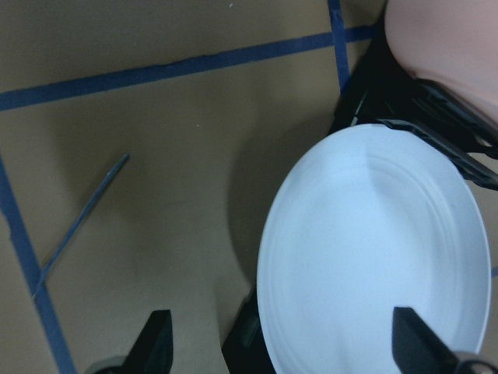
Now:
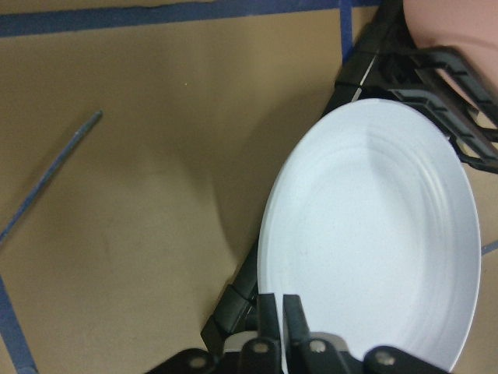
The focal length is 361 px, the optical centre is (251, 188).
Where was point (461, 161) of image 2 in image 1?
[465, 179]
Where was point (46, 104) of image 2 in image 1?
[83, 151]
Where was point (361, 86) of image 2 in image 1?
[356, 115]
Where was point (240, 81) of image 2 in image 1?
[247, 119]
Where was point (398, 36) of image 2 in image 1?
[389, 68]
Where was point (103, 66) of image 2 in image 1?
[129, 117]
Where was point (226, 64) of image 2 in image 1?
[233, 106]
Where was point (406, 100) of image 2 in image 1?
[395, 127]
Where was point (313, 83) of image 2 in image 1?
[314, 116]
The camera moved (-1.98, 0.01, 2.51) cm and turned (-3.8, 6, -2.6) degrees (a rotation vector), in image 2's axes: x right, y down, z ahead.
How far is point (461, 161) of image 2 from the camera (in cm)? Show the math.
Match in image 1: (465, 179)
Lens distortion: small
Corrected for the turn = (465, 179) rotated by (3.8, -6, 2.6) degrees = (418, 164)
Disparity in x = 418 − 461 = -43 px
Pixels from centre = 418 − 251 = 167 px
Depth = (focal length × move right − pixels from centre × move ahead) ÷ disparity = (361 × (-1.98) − 167 × 2.51) ÷ (-43) = (-714.78 − 419.17) ÷ (-43) = -1133.95 ÷ (-43) = 26.4 cm
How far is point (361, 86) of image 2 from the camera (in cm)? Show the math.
Match in image 1: (356, 115)
Lens distortion: small
Corrected for the turn = (356, 115) rotated by (3.8, -6, 2.6) degrees = (321, 96)
Disparity in x = 321 − 361 = -40 px
Pixels from centre = 321 − 251 = 70 px
Depth = (focal length × move right − pixels from centre × move ahead) ÷ disparity = (361 × (-1.98) − 70 × 2.51) ÷ (-40) = (-714.78 − 175.7) ÷ (-40) = -890.48 ÷ (-40) = 22.3 cm
